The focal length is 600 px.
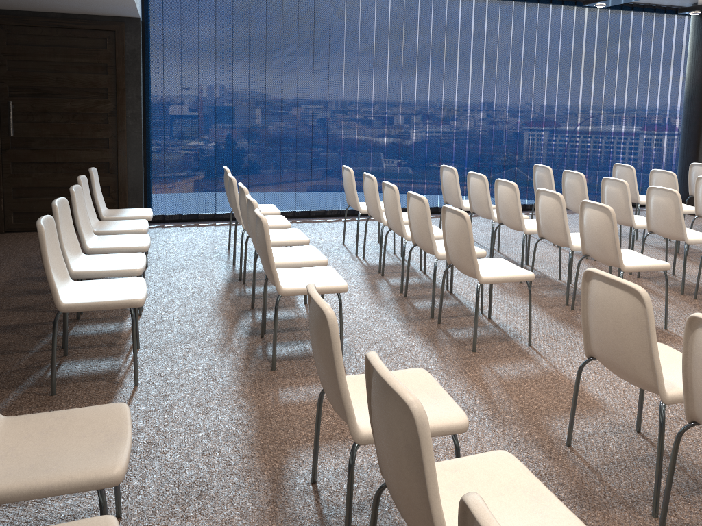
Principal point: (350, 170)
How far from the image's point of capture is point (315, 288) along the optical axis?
2.17 meters

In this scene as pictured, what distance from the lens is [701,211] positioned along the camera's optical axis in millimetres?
6328

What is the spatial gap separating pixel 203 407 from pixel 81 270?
132cm

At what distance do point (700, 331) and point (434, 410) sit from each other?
946 mm

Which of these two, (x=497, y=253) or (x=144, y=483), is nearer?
(x=144, y=483)

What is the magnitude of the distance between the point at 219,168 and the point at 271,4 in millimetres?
2149

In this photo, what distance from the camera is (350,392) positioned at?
2308 mm

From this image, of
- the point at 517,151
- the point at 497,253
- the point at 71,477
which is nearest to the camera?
the point at 71,477

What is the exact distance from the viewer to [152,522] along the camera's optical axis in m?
2.23

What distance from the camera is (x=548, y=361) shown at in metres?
3.73

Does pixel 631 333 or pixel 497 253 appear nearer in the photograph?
pixel 631 333

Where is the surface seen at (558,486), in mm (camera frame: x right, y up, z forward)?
(863, -1318, 2500)

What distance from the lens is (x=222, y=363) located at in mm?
3580

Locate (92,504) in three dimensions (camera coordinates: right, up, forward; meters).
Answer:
(-1.00, -1.29, 2.32)

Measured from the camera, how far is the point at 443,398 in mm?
2279

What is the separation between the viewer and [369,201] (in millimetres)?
5685

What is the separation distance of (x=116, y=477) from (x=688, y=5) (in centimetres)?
1004

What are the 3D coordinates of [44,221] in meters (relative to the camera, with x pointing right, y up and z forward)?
(-1.67, -0.28, 3.28)

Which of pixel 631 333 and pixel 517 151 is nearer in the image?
pixel 631 333

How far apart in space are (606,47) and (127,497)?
874cm

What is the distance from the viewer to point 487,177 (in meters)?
8.68

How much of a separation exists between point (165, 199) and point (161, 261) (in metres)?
1.76

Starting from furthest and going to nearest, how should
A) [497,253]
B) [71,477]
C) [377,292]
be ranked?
1. [497,253]
2. [377,292]
3. [71,477]
